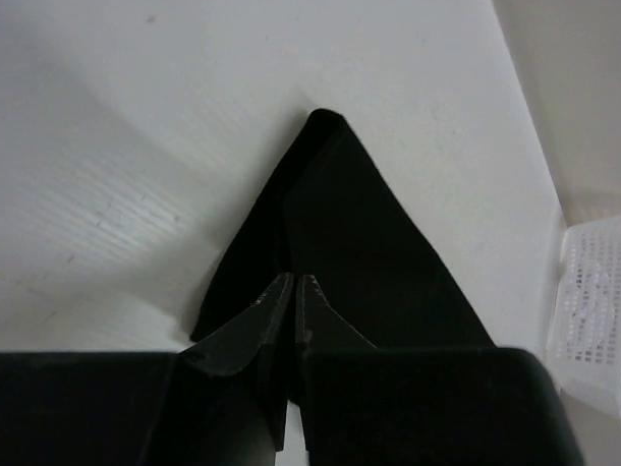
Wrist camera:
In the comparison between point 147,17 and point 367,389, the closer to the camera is point 367,389.
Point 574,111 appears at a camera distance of 57.6 centimeters.
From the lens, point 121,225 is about 16.4 centimeters away.
